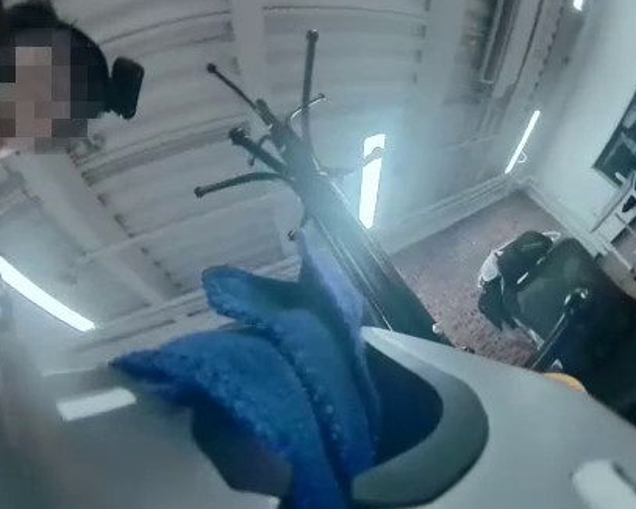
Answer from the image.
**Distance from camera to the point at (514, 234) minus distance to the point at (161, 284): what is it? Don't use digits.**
Eighty-six centimetres.

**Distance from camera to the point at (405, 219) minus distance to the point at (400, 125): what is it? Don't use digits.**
Eighty-seven centimetres.

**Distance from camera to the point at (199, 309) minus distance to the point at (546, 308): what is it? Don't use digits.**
Two hundred four centimetres.

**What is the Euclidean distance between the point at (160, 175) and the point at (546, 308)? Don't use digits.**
Two hundred seventy-nine centimetres.

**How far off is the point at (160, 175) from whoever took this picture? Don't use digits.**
One hundred seventy-eight centimetres.

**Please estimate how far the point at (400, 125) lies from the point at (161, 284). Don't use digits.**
Three hundred thirty-four centimetres.

